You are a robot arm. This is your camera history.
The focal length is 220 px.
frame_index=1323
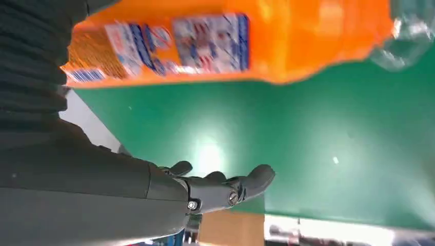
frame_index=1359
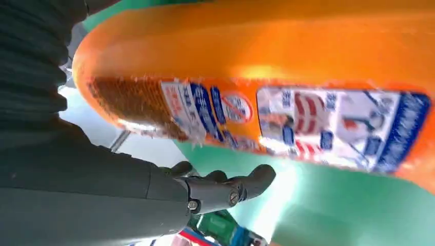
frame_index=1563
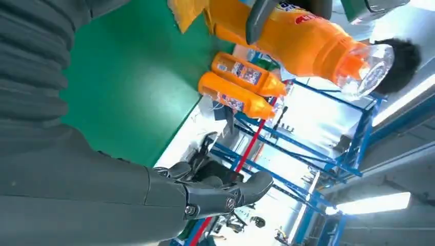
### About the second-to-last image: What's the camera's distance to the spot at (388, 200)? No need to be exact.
The spot at (388, 200) sits about 200 mm away.

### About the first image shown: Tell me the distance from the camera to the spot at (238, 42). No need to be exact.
Maybe 157 mm.

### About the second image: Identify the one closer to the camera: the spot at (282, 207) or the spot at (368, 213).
The nearer one is the spot at (368, 213).

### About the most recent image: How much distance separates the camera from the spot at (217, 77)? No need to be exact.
I'd estimate 752 mm.

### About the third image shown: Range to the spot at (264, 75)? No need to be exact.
Close to 733 mm.

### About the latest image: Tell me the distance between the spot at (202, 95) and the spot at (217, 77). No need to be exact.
Looks like 124 mm.

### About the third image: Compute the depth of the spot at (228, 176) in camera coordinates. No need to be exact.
Looks like 2038 mm.

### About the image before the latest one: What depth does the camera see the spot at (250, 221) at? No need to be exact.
595 mm from the camera.

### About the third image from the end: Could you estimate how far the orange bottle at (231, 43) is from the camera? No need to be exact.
It's about 158 mm away.

